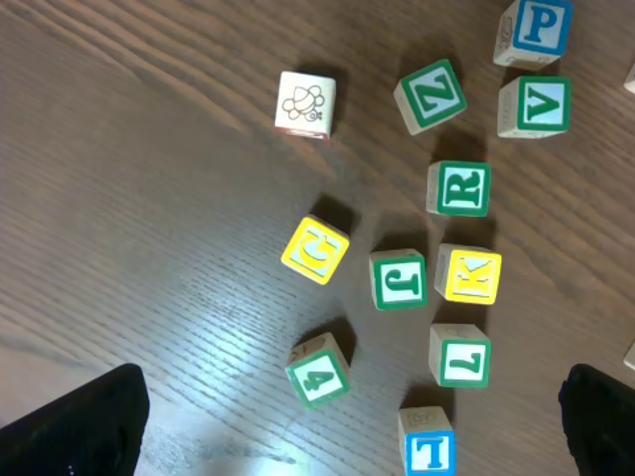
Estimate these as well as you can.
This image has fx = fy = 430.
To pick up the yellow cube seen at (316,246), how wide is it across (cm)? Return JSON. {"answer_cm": 3.0}
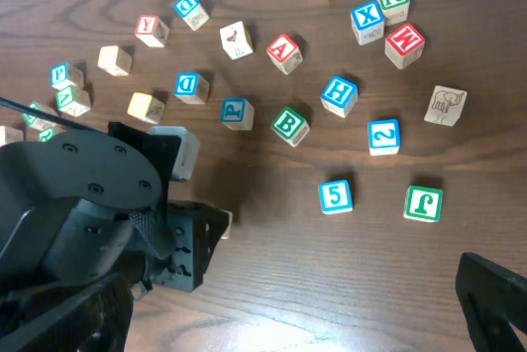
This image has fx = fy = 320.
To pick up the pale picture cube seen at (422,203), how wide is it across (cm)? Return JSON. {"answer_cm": 3.2}
